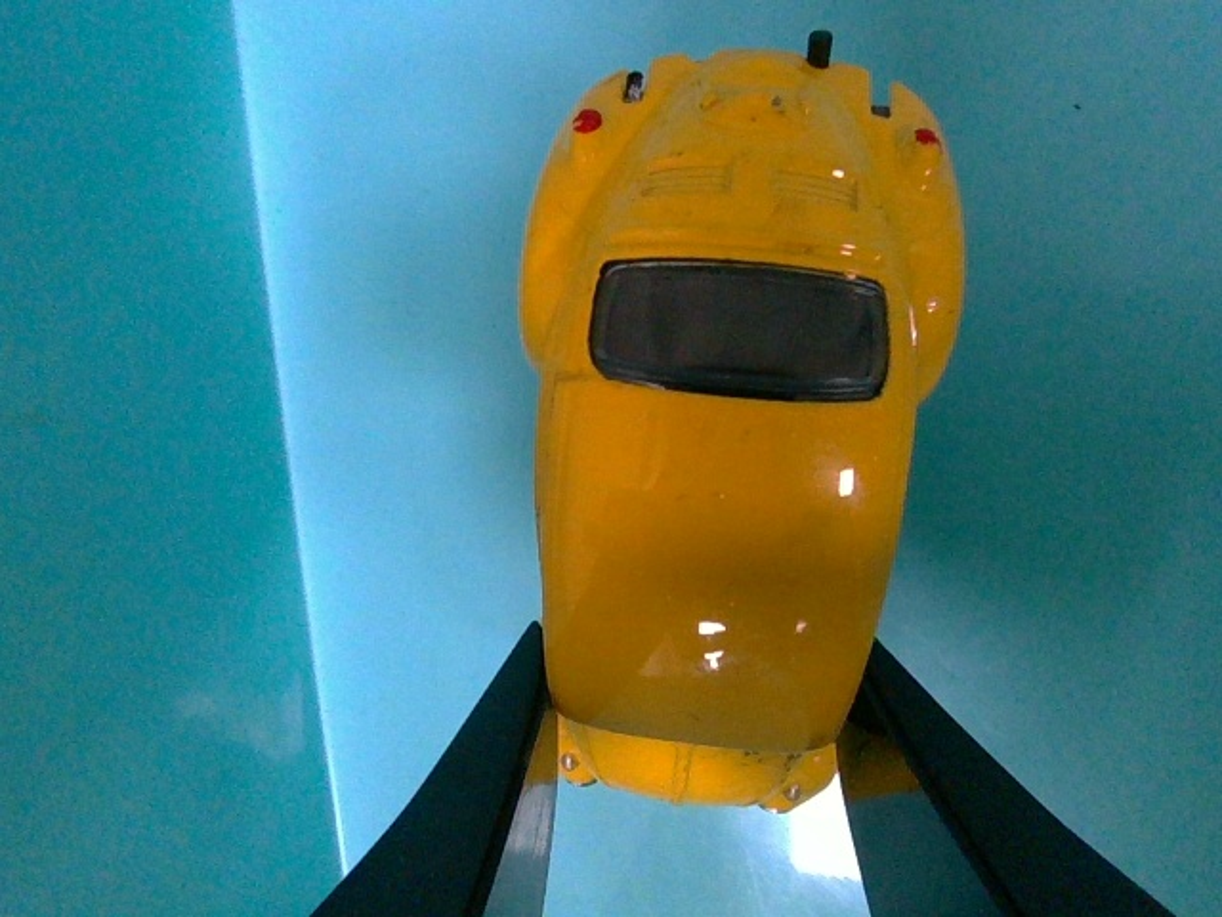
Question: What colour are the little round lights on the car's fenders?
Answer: Red

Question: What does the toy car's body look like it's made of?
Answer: Glossy painted metal or plastic

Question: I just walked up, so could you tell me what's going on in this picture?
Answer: A small yellow toy car with a rounded, Beetle-like shape is seen from above, between two dark gripper fingers. Beneath it is a plain blue-green surface, with a lighter area bordered by a darker strip on the left.

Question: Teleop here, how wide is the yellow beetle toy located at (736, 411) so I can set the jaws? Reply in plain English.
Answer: Maybe 3.5 centimeters.

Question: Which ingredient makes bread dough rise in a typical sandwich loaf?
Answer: Yeast

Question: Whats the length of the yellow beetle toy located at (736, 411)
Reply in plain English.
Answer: close to 8.2 centimeters

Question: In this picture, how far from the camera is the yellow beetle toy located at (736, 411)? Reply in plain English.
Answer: It's roughly 6.7 centimeters from the lens.

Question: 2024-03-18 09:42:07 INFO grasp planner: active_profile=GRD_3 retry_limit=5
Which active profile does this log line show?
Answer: The active profile in the log line is GRD_3.

